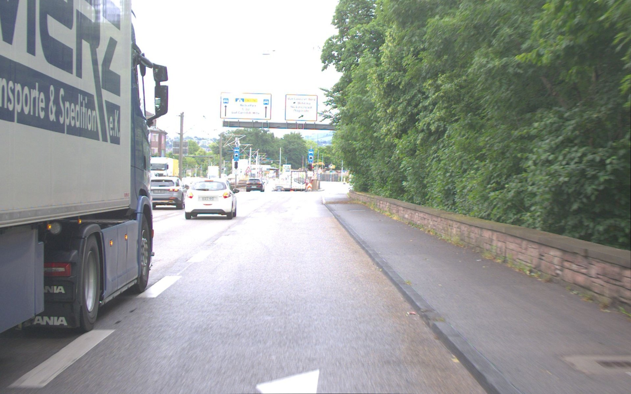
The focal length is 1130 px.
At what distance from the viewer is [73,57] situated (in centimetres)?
937

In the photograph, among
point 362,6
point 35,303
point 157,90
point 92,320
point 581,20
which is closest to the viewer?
point 35,303

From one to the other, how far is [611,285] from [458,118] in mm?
16501

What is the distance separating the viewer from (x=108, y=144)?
1108 cm

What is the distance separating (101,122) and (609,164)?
9401 mm

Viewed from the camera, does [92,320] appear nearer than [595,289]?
Yes

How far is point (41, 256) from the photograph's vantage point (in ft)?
31.7

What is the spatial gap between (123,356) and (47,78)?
250cm

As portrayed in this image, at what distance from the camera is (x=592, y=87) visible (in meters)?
22.1

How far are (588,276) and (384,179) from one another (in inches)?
1784

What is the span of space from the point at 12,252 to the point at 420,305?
6.51m

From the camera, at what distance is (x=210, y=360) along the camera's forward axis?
9356mm

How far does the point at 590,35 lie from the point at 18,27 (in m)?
10.7

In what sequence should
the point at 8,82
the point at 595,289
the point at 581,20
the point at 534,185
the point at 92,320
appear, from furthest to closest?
the point at 534,185
the point at 581,20
the point at 595,289
the point at 92,320
the point at 8,82

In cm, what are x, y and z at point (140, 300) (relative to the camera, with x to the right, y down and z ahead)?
(-210, 130, 1369)

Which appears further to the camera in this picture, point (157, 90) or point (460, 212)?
point (460, 212)

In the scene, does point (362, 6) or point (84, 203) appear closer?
point (84, 203)

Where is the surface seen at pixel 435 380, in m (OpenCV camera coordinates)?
(0.93, 1.41, 8.52)

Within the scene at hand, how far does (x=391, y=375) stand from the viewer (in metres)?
8.78

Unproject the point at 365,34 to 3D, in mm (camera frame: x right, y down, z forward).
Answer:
(2878, -8759, 62508)

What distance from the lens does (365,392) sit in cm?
801

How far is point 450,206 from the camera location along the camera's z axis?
30.2 m

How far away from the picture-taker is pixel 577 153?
58.2 ft
